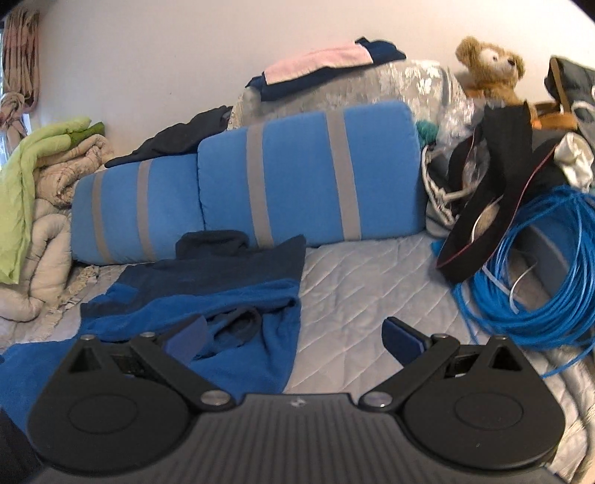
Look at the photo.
[request] Say the depth of the point at (321,445). Measure in centimeters. Just the number.
[reply] 4.2
[request] Say the depth of the point at (68,206). Measure in centimeters. Just the number.
[reply] 83.5
[request] Say the depth of the point at (452,368). Measure in centimeters. Just the number.
[reply] 7.5
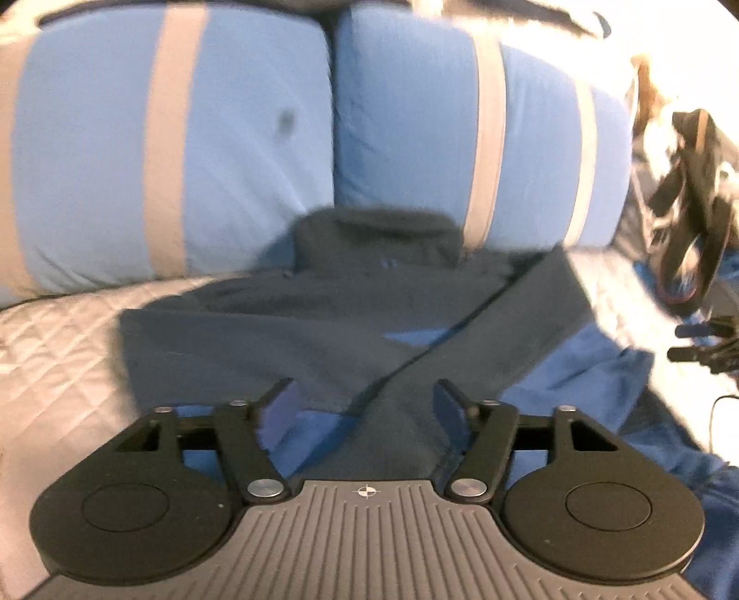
[request] Say the depth of the point at (542,204). Measure in centimeters. Just the number.
[reply] 43.6
[request] Say the depth of the point at (418,219). Measure in centimeters. Just the number.
[reply] 35.3
[request] Say the depth of the point at (459,83). Measure in centimeters. Just the number.
[reply] 32.8
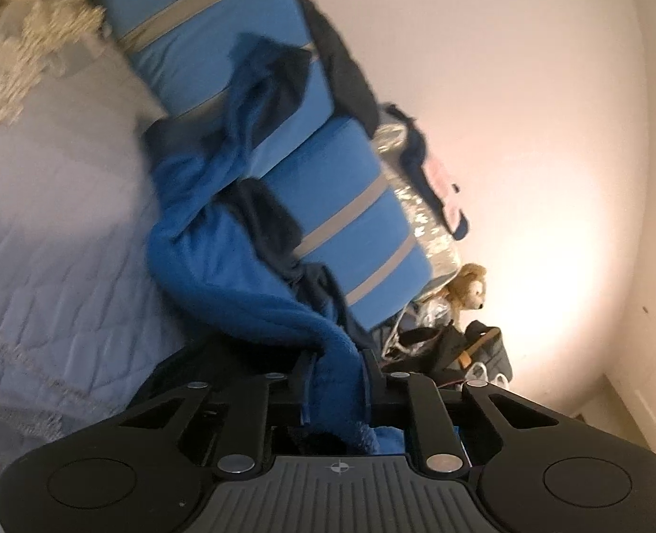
[request] Say the depth of the point at (289,105). Measure in centimeters. Just the number.
[reply] 58.9
[request] Say the depth of the point at (621,173). Measure in centimeters. Just the number.
[reply] 132.3
[request] Say the depth of the point at (65,165). Measure in centimeters. Just the number.
[reply] 24.7
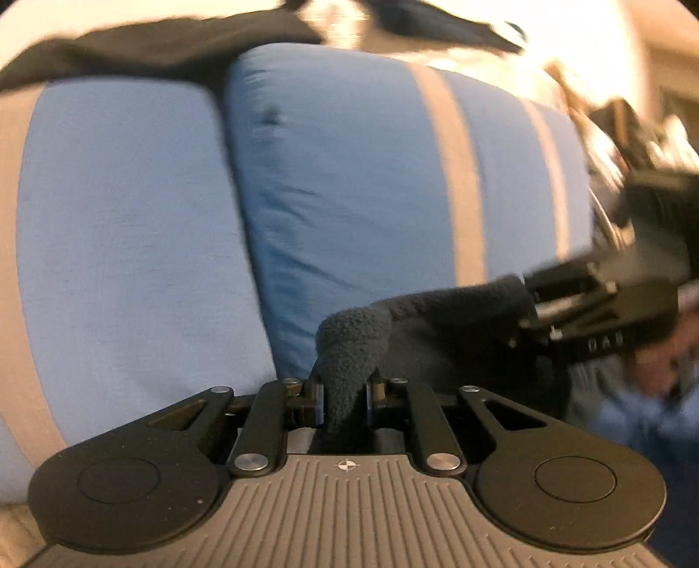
[request] Say the depth of the point at (302,360). Measure in centimeters. Just the number.
[reply] 24.7
[request] Say the depth of the point at (555,135). Measure in centimeters. Just the number.
[reply] 36.2
[request] Say the depth of the point at (163,143). Measure in centimeters. Just the number.
[reply] 17.7
